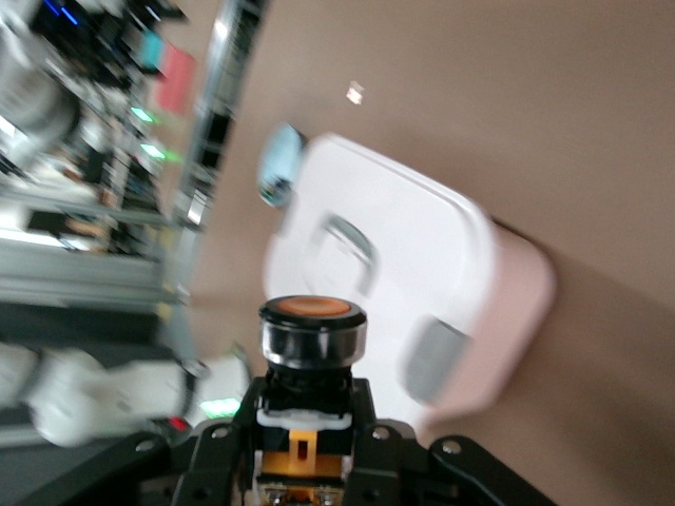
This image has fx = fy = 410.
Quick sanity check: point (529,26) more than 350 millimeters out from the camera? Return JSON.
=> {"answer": true}
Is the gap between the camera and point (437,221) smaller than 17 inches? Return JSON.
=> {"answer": true}
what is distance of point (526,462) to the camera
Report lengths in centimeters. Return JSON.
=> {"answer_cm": 38.6}
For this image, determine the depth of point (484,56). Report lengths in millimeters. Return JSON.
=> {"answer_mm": 504}
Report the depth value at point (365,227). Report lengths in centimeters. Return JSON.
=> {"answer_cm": 39.9}
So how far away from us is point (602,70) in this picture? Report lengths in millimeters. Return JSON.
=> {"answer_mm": 382}
